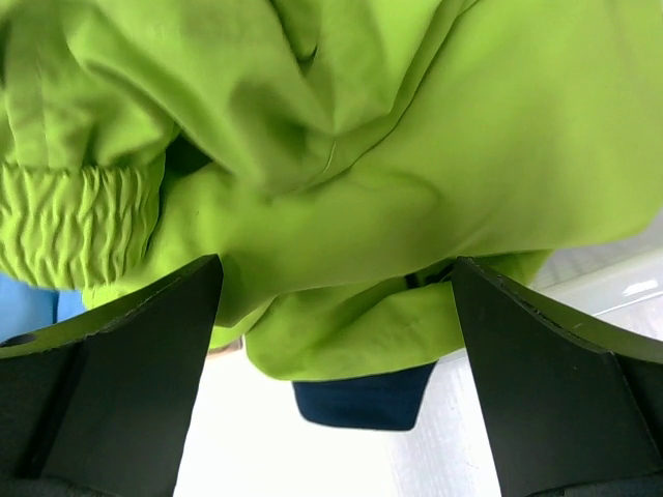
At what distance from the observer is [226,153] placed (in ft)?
0.375

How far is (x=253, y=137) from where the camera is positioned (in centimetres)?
11.0

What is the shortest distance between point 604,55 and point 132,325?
0.548ft

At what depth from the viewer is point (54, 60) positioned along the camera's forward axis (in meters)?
0.097

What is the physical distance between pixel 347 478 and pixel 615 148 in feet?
0.973

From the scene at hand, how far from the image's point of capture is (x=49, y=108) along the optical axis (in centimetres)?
10.4

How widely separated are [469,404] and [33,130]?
28.9cm

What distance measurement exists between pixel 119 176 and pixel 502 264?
0.531 feet

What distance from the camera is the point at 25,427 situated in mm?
62

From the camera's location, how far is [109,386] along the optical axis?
0.270 ft

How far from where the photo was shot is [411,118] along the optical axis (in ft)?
0.501

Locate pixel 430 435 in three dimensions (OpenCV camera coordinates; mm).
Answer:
(68, 134, 299)

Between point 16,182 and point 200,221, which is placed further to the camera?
point 200,221

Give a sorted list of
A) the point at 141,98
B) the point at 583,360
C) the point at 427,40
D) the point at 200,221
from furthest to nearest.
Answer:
the point at 200,221 → the point at 427,40 → the point at 141,98 → the point at 583,360

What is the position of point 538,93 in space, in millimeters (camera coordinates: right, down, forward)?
(70, -57, 143)

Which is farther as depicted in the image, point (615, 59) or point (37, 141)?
point (615, 59)

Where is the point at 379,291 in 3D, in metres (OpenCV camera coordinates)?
(0.020, 0.019, 0.202)

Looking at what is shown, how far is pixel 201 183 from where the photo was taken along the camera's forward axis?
16.5cm

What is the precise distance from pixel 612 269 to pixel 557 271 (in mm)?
23

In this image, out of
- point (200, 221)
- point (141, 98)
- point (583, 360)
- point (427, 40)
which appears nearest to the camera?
point (583, 360)

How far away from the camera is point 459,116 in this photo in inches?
5.89

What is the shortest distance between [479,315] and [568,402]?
0.170 feet
